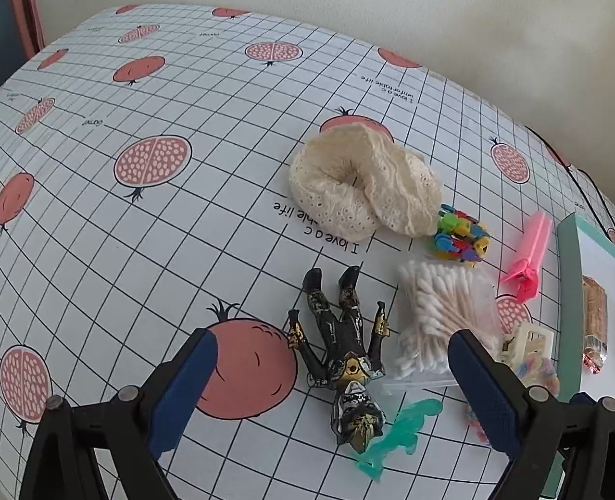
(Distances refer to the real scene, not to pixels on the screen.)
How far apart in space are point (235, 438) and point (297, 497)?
0.05m

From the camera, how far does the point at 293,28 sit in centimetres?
35.0

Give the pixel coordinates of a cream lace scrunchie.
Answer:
[361,182]

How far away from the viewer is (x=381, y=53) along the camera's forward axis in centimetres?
34.2

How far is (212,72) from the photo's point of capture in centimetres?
27.9

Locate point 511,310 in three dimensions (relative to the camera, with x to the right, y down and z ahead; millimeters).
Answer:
(169, 51, 200)

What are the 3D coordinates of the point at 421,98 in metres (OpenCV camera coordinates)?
(0.135, -0.186, 0.306)

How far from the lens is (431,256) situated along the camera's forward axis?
210 millimetres

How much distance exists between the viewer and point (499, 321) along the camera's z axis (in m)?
0.16

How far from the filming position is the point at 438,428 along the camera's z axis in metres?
0.16

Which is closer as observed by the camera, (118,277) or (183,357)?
(183,357)

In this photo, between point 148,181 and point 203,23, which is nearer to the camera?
point 148,181

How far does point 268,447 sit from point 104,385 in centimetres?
11.2

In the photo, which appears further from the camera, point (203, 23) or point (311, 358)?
point (203, 23)

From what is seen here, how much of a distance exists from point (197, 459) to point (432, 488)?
5.95 inches

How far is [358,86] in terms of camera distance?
0.29 meters

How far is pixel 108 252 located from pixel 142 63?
0.896ft

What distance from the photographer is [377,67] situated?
324mm
